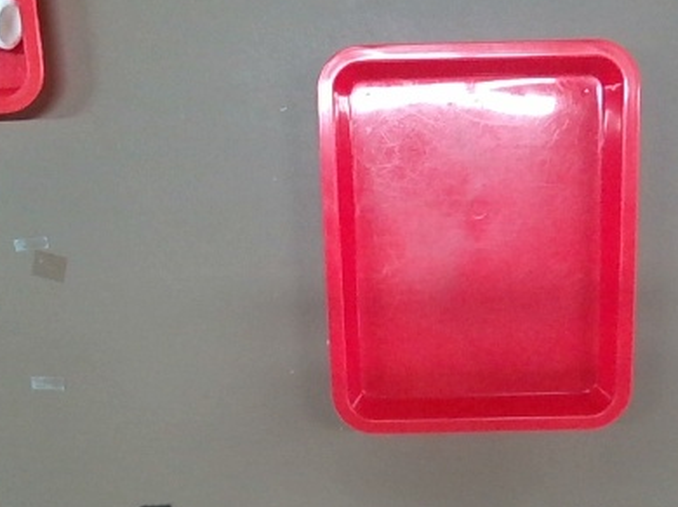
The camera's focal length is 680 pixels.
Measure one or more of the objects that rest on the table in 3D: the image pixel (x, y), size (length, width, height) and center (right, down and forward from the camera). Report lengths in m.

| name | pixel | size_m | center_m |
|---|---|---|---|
| red plastic tray | [480, 198] | [0.325, 0.259, 0.032] | [0.121, -0.009, 0.571] |

